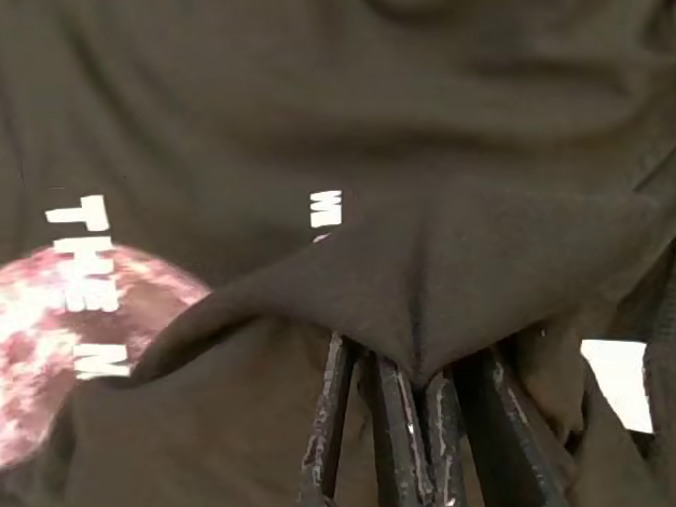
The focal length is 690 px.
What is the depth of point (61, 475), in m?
0.209
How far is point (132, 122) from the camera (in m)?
0.210
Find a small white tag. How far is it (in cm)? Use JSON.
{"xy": [616, 356], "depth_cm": 18.9}
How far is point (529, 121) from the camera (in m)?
0.179
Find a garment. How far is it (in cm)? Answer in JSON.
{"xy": [26, 126], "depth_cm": 22.5}
